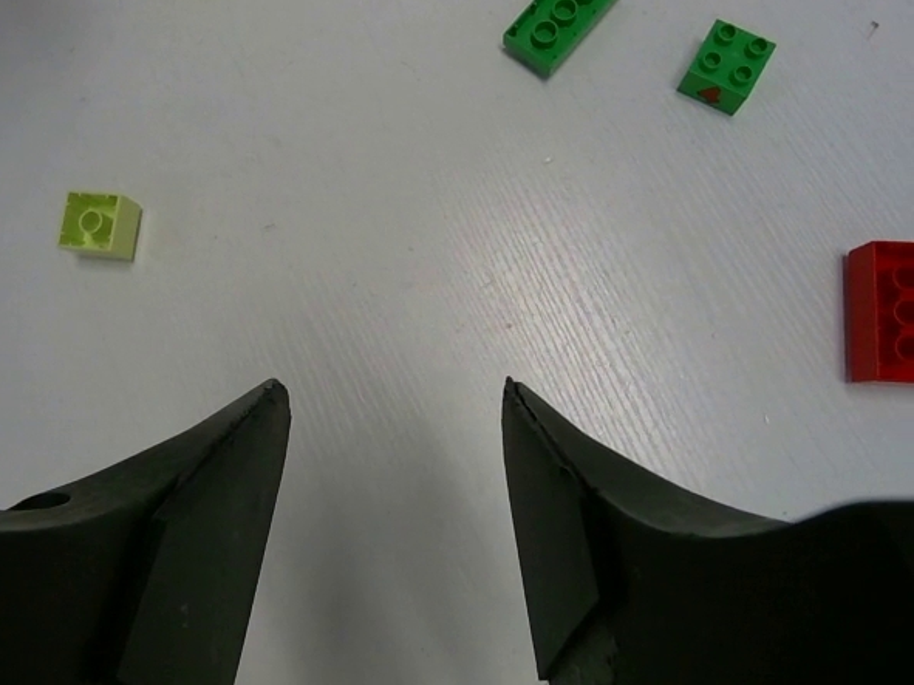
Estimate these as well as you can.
[INFO] fingertip-to-lime green lego located at (101, 223) lateral offset: left 6.4 inches
[INFO] gripper tip distance to the dark green brick located at (551, 27): 10.0 inches
